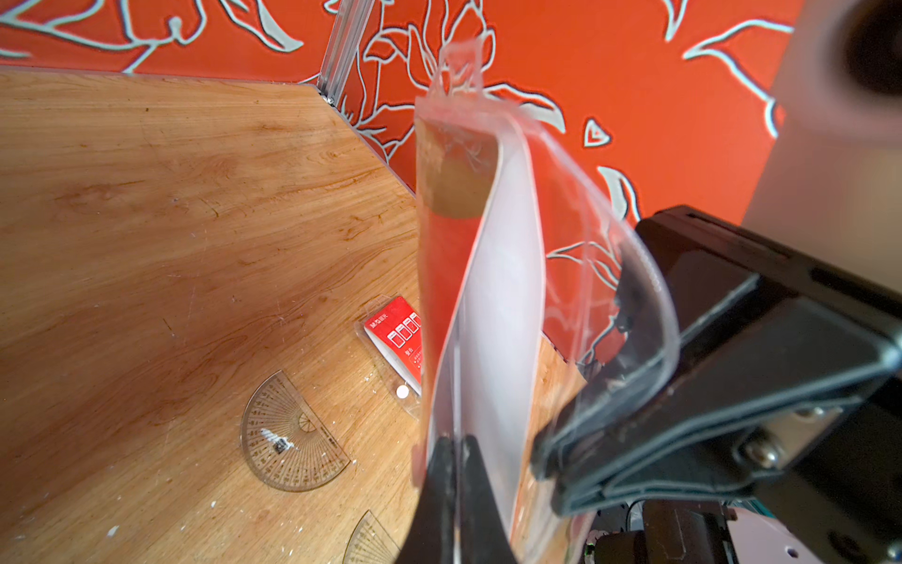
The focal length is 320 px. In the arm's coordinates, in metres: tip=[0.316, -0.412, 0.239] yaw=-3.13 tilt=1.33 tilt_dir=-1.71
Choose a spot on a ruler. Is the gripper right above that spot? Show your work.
Ruler: pixel (296, 457)
Spot straight below the gripper: (287, 554)
Gap right in the image ≈ -0.014 m (measured parallel to the ground, though from here the point appears right of the landing spot)
Gap up in the image ≈ 0.056 m
Image right, in the arm's axes = (cos(yaw), sin(yaw)) = (cos(-3.13), sin(-3.13)) = (-1.000, -0.012)
Image up, in the arm's axes = (-sin(yaw), cos(yaw)) = (0.012, -1.000)
Move = gap right * image right + gap up * image up = -0.014 * (-1.000, -0.012) + 0.056 * (0.012, -1.000) = (0.015, -0.056) m
Target = tip + move = (0.316, -0.412) + (0.015, -0.056) = (0.331, -0.468) m
Length of the move = sqrt(0.015^2 + (-0.056)^2) = 0.058 m
Lined up (within 0.02 m)? 0.058 >= 0.02, so no
